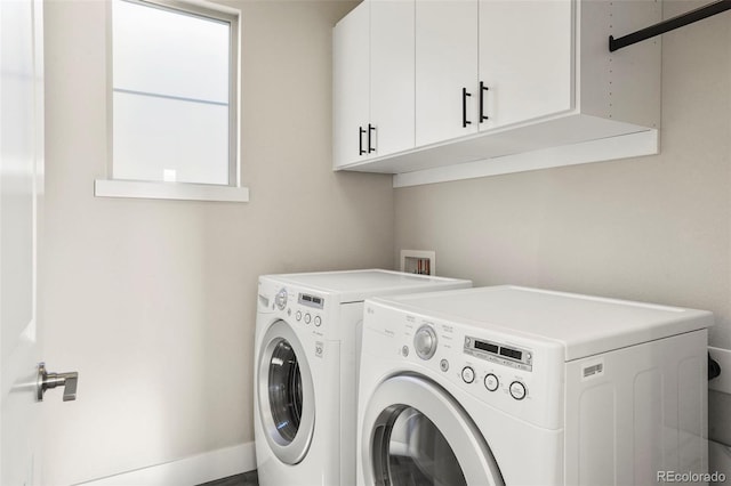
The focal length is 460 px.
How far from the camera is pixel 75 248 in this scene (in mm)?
1800

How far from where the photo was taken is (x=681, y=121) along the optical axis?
1356mm

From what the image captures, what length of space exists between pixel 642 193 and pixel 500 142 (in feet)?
1.57

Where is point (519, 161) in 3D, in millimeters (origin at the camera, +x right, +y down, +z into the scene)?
(614, -326, 1830)

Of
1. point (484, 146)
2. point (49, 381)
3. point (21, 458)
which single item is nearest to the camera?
point (21, 458)

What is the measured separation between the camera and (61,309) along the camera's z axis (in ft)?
5.81

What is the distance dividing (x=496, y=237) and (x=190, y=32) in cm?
170

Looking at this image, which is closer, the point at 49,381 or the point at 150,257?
the point at 49,381

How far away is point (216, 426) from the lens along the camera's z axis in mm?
2102

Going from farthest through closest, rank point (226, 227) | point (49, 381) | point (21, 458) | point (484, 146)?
1. point (226, 227)
2. point (484, 146)
3. point (49, 381)
4. point (21, 458)

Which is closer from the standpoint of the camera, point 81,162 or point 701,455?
point 701,455

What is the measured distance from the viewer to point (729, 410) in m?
1.25

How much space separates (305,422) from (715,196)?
1.43 metres

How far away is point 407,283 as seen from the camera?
1788 mm

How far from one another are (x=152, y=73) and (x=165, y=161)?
39 cm

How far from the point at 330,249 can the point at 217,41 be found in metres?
1.15

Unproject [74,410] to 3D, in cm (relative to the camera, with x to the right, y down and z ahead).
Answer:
(-114, 66, 180)

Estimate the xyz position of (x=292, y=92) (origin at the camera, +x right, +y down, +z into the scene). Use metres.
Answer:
(-0.36, -0.75, 2.28)

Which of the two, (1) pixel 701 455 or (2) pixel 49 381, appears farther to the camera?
(1) pixel 701 455

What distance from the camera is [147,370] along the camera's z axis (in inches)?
77.0

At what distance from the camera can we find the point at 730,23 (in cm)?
125

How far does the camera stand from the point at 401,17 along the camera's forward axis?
1.83 metres

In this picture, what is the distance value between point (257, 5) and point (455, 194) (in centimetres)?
130
